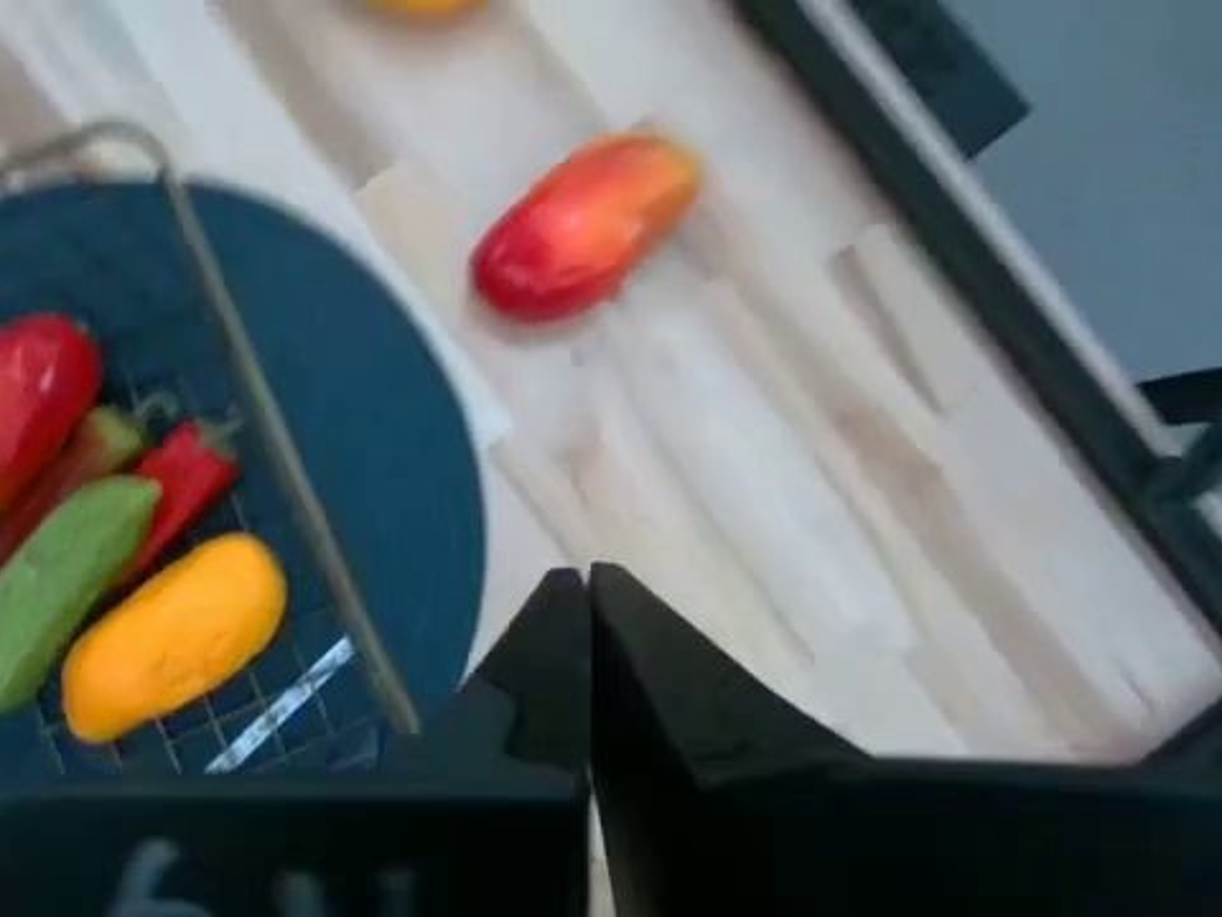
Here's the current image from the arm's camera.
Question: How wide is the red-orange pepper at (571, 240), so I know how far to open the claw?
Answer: 58 mm

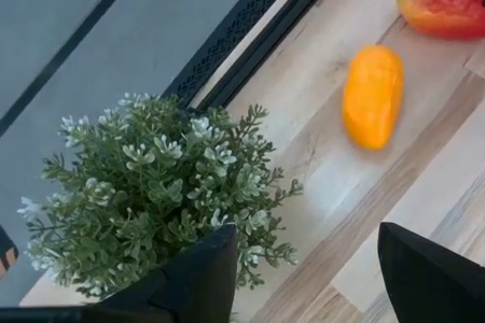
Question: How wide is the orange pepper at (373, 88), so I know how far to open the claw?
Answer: 55 mm

